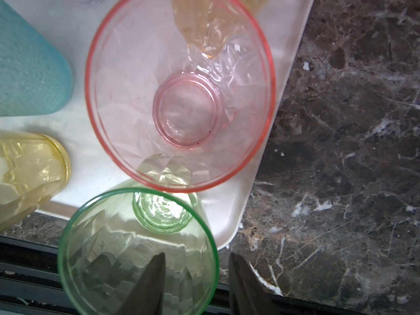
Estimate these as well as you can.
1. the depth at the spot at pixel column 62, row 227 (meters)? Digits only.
0.173
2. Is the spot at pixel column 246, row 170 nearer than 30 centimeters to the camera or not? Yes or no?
Yes
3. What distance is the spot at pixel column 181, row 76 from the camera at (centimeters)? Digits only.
16.0
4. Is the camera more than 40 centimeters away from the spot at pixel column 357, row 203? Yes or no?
No
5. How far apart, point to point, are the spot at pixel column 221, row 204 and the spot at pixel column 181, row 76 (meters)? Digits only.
0.122
